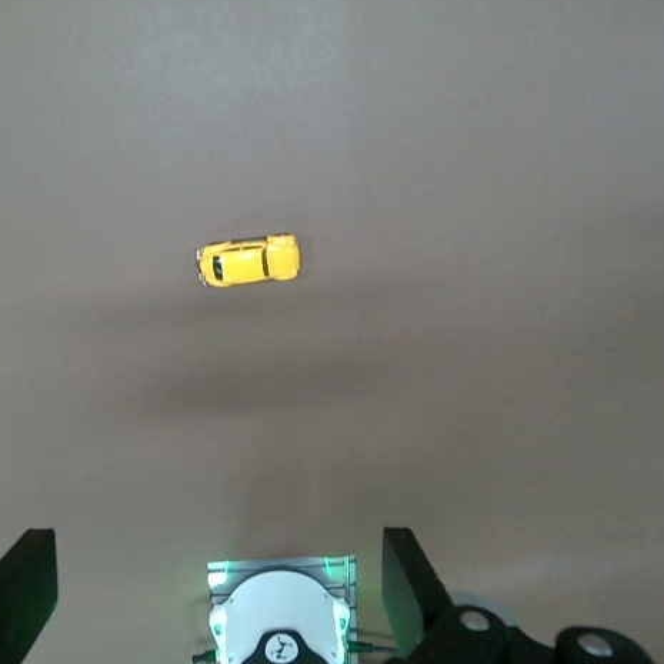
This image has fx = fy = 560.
Prompt: Does the car at x=266, y=257 lie closer than 1000mm to the tips of the claw?
a. Yes
b. No
Response: a

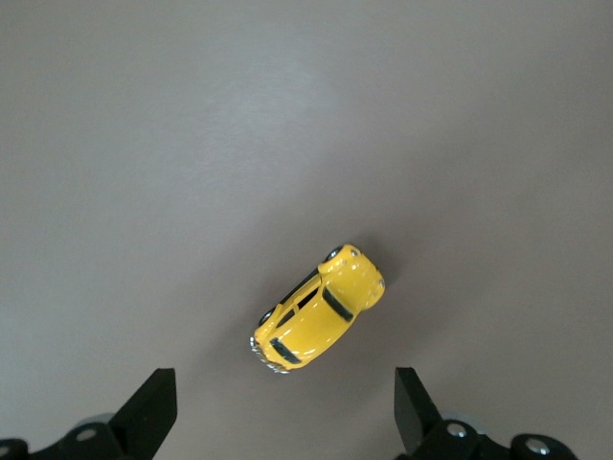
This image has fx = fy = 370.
Prompt: Does the car at x=346, y=285 lie closer than 40mm to the tips of the claw?
a. Yes
b. No
Response: b

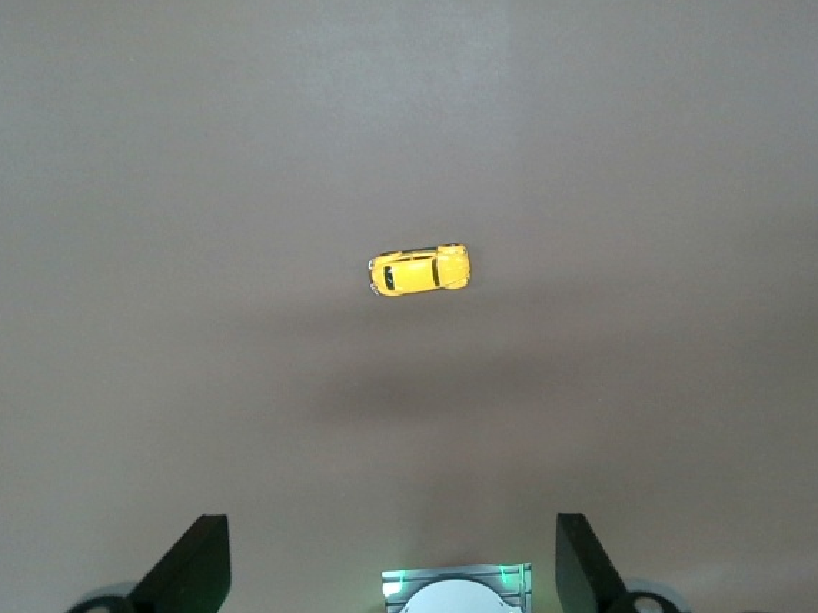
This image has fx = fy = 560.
Prompt: Does the car at x=401, y=272 lie closer than 600mm to the tips of the claw?
a. Yes
b. No
Response: a

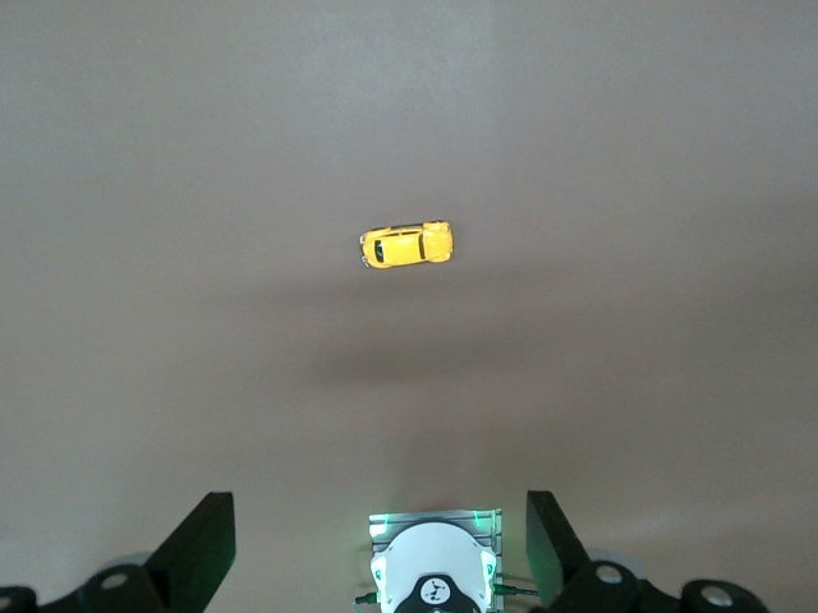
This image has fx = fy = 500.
Prompt: Does the car at x=416, y=243 lie closer than 710mm to the tips of the claw?
a. Yes
b. No
Response: a

